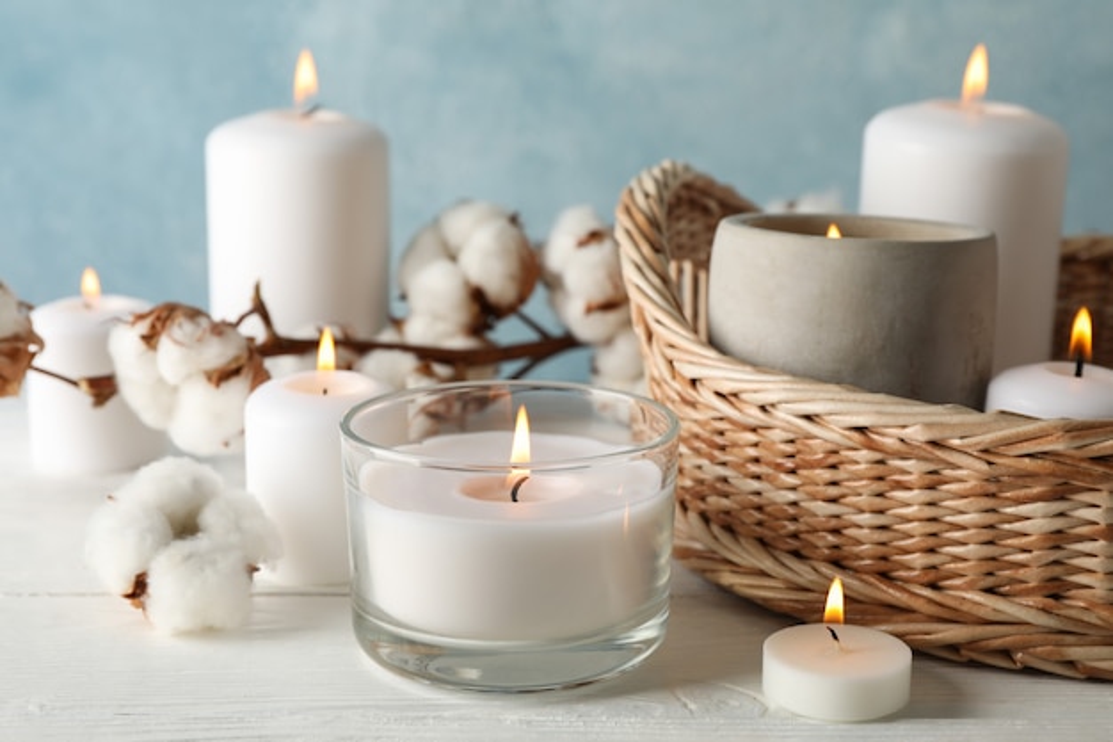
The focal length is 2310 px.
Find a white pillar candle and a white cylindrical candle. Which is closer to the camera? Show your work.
White pillar candle: pixel (980, 193), depth: about 77.4 cm
White cylindrical candle: pixel (509, 541), depth: about 61.9 cm
Compare the depths: 61.9 < 77.4
Closer: white cylindrical candle
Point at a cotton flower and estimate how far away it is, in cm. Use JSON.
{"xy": [182, 547], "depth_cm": 67.1}
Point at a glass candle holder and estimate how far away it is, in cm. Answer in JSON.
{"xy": [509, 531], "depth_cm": 61.9}
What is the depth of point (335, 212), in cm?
87.8
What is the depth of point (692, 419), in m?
0.70
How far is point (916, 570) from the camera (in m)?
0.66
